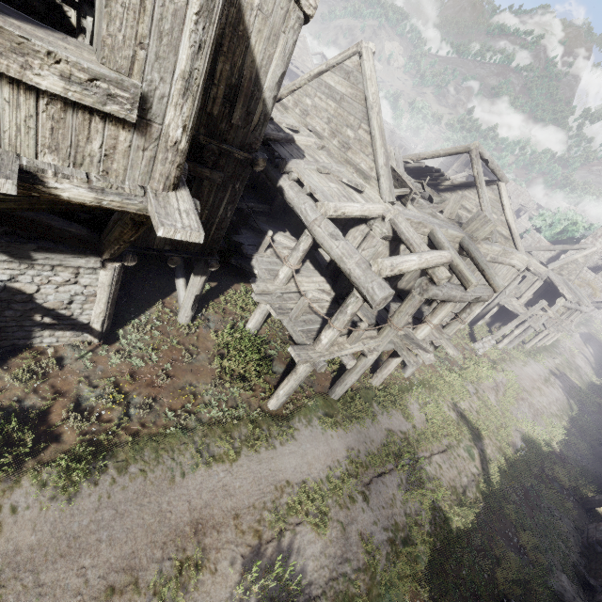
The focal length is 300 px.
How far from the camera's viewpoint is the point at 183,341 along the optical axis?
8891 millimetres

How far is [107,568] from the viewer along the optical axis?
5.02 m

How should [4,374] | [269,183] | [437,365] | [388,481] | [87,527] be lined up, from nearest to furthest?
[87,527], [4,374], [388,481], [269,183], [437,365]

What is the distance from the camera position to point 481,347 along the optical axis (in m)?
19.5

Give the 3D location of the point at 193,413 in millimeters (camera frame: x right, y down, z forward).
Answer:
(-2724, 2843, 7613)

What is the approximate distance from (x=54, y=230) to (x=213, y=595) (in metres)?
6.84

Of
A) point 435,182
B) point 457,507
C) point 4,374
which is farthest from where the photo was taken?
point 435,182

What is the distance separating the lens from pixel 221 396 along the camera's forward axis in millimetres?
8250

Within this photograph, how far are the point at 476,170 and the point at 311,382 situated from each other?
13.9 m

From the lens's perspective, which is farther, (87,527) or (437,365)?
(437,365)

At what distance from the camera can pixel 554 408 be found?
1959 centimetres

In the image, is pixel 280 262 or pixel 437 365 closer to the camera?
pixel 280 262

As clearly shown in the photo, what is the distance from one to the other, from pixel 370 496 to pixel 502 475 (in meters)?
7.06

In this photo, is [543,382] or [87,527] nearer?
[87,527]

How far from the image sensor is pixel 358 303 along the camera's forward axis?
22.7ft

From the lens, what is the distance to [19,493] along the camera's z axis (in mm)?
5176

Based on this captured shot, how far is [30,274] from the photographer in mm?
5648

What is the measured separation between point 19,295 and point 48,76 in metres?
5.19

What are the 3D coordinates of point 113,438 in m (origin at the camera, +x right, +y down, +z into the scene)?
(-4.02, 2.95, 6.45)

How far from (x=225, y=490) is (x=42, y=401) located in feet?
14.1

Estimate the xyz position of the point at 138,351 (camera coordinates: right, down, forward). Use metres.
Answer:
(-4.29, 1.33, 7.96)

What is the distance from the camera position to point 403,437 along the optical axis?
10.3 m

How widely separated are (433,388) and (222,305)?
395 inches
